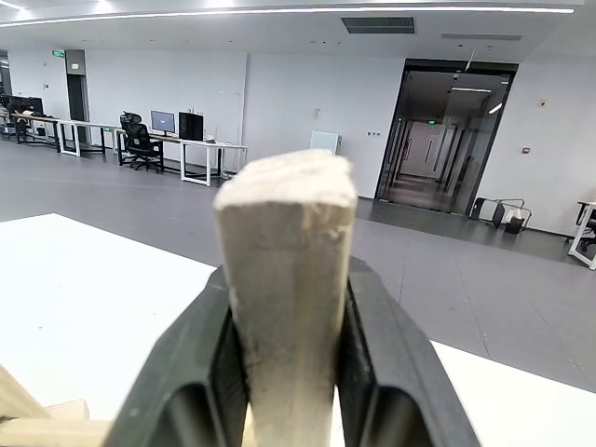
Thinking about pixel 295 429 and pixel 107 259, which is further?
pixel 107 259

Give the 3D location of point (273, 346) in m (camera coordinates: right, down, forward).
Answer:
(-0.005, 0.025, 0.065)

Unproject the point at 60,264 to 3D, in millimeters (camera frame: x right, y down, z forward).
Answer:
(-405, 44, 487)

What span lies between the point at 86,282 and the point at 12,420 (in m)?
0.350

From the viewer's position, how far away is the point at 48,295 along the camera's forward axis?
0.406 m

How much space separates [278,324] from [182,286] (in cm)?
45.8

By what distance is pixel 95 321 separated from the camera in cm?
37.0

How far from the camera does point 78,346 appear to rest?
32.6 cm

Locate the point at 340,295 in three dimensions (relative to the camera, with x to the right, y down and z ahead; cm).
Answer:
(0.9, 1.2, 6.1)

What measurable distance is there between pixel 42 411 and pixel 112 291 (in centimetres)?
29.8

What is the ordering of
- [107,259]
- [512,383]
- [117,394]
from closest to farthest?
[117,394]
[512,383]
[107,259]

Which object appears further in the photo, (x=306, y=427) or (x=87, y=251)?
(x=87, y=251)

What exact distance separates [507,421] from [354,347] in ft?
1.224

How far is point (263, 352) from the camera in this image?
6.6 cm

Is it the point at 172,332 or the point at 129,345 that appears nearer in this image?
the point at 172,332

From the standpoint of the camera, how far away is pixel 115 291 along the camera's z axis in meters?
0.436

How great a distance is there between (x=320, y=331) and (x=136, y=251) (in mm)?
607

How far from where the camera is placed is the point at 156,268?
52.3 cm

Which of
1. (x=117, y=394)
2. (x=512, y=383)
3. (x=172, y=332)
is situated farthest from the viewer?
(x=512, y=383)

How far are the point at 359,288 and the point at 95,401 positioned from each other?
31.7 cm

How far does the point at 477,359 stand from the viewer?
400 mm

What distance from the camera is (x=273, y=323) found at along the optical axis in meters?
0.062

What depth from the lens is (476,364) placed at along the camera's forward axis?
0.390 m
